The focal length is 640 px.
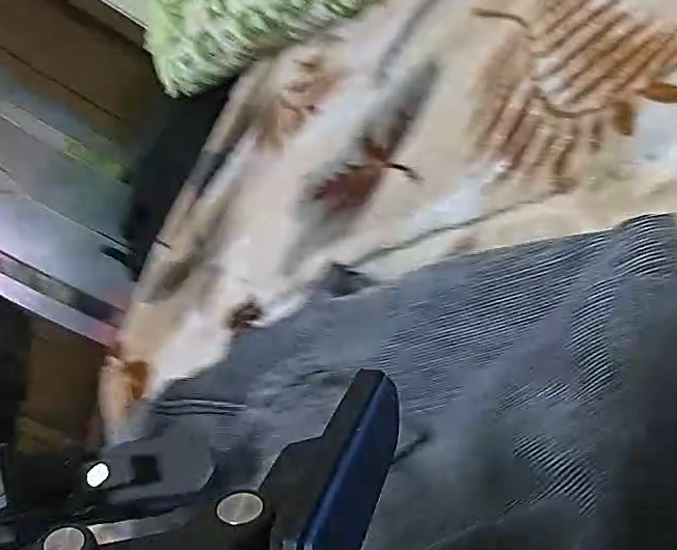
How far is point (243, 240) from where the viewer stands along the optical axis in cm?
54.7

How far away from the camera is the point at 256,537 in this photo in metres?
0.08

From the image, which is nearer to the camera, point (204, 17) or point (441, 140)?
point (441, 140)

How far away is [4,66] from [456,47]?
988 millimetres

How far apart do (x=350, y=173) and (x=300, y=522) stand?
0.35 m

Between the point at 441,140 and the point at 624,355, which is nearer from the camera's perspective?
the point at 624,355

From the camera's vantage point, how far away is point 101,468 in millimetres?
188

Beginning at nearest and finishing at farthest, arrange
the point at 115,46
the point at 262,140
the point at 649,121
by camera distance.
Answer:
the point at 649,121 < the point at 262,140 < the point at 115,46

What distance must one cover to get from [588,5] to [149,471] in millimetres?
276

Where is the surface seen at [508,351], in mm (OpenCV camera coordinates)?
(47, 22, 176)

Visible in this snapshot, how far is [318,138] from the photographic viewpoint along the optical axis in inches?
19.73

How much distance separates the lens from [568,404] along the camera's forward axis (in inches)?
5.86

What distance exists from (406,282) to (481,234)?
0.05m

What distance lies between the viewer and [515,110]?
28.8 centimetres

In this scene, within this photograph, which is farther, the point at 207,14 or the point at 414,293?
the point at 207,14

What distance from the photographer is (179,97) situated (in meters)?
0.80

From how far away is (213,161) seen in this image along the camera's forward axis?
0.70 metres

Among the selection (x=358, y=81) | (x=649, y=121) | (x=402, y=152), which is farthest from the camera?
(x=358, y=81)

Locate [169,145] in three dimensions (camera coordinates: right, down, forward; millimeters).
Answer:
(-221, -155, 787)

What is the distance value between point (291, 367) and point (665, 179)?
0.560 ft

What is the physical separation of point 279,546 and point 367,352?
6.23 inches

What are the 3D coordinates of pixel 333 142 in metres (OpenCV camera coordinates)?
(-0.005, -0.095, 0.464)

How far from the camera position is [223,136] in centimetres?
71.8
